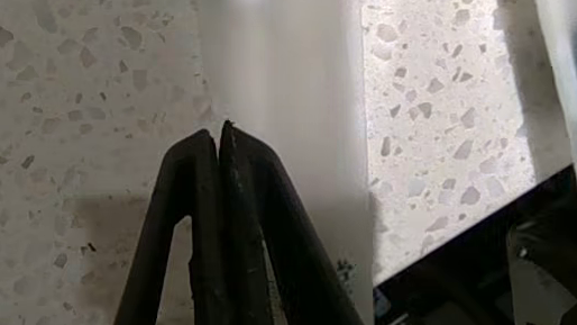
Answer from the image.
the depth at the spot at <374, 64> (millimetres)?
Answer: Its depth is about 170 millimetres.
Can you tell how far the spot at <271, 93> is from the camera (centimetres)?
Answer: 15.6 centimetres or so.
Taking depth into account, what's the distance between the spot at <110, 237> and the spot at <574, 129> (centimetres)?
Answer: roughly 10.3 centimetres
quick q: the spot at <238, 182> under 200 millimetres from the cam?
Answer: Yes.
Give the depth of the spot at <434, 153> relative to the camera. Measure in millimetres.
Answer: The spot at <434, 153> sits about 179 millimetres away.
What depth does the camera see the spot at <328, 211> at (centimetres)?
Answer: It's about 16.5 centimetres away.
